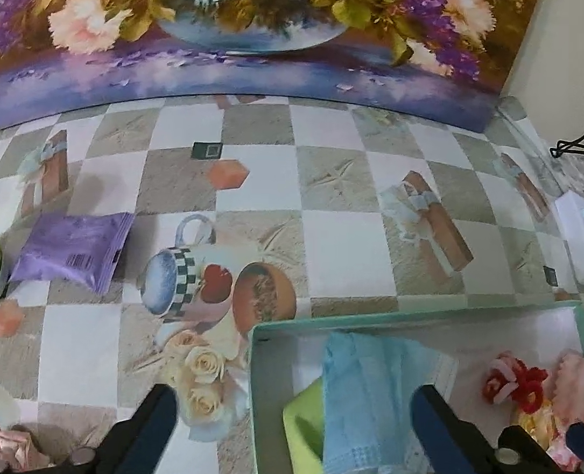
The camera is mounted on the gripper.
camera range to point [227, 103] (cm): 30.3
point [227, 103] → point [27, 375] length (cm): 28.8
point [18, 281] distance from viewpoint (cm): 18.6
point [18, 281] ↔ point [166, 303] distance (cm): 13.0
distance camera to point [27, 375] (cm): 15.4
